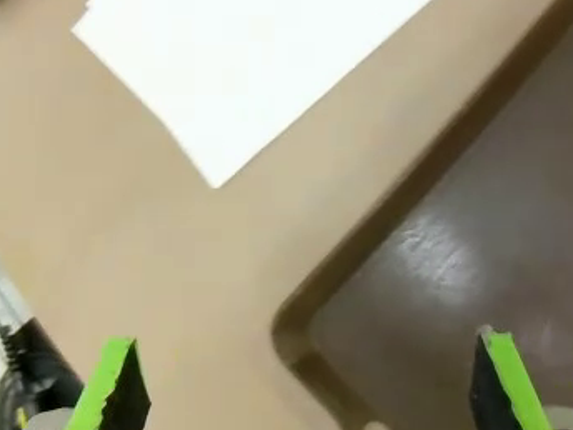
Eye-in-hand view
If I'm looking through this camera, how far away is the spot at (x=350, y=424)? 40.4 cm
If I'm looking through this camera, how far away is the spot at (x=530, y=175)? 39.5 cm
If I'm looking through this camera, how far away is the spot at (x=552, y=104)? 39.3 cm
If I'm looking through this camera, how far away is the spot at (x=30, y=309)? 52.5 cm
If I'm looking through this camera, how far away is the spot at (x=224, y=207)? 47.0 cm
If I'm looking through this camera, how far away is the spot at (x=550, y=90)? 39.3 cm
